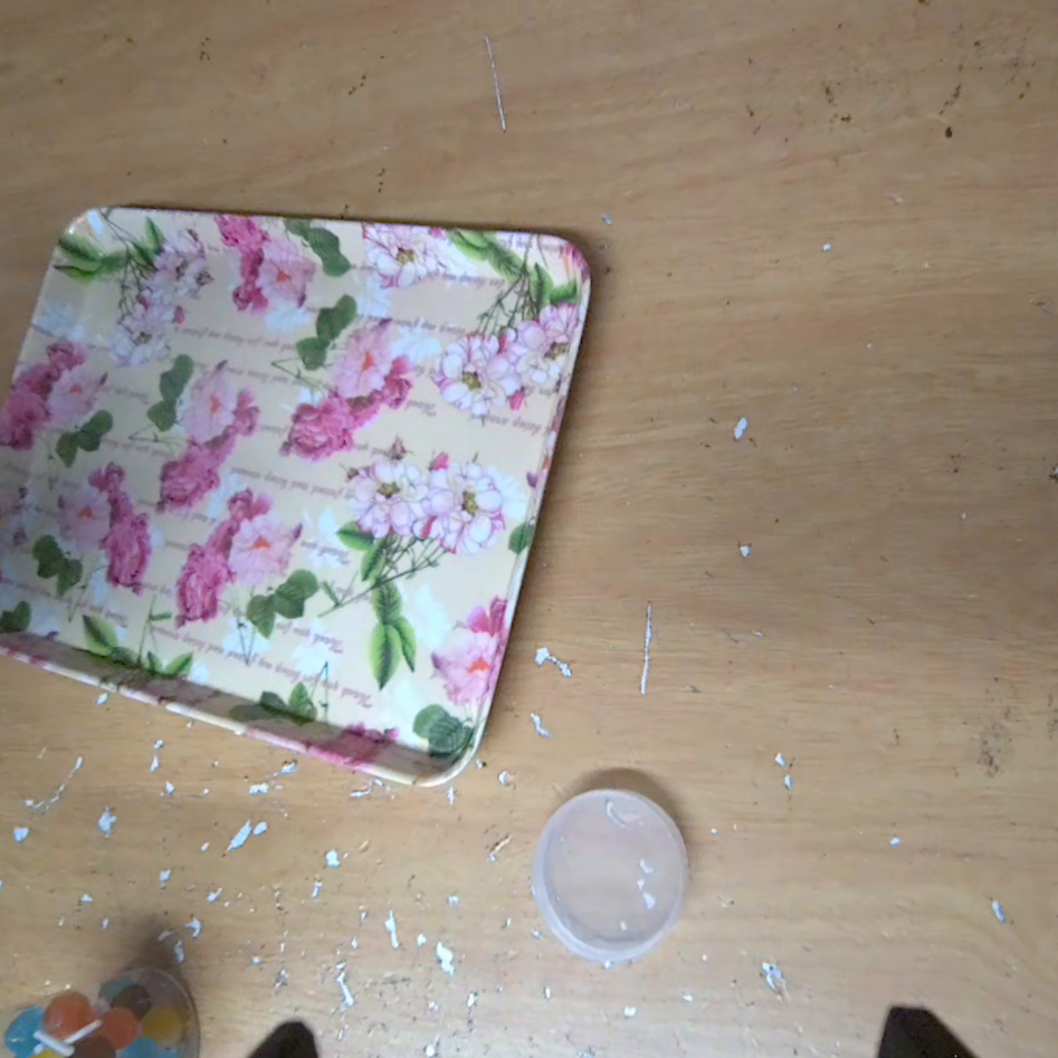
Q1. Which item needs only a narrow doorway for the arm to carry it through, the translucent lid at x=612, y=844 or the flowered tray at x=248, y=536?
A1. the translucent lid

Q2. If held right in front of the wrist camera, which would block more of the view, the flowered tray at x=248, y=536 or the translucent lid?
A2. the flowered tray

